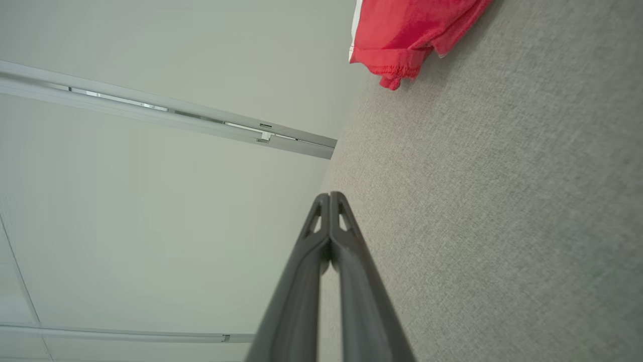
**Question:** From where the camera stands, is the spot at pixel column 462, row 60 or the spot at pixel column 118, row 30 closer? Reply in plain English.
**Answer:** The spot at pixel column 462, row 60, by the look of it.

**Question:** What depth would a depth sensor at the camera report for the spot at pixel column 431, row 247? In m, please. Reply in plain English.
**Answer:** 0.159 metres, roughly.

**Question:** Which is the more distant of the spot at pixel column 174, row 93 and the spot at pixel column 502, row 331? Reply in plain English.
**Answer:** Farther: the spot at pixel column 174, row 93

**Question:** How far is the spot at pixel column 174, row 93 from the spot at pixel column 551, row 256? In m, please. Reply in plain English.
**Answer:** About 0.545 metres.

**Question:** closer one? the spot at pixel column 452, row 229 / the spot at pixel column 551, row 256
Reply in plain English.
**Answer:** Looks like the spot at pixel column 551, row 256.

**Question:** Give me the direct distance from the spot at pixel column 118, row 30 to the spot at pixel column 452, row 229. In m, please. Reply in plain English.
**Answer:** My estimate is 0.568 metres.

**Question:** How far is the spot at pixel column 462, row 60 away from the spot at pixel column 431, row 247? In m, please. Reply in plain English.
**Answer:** They're about 0.119 metres apart.

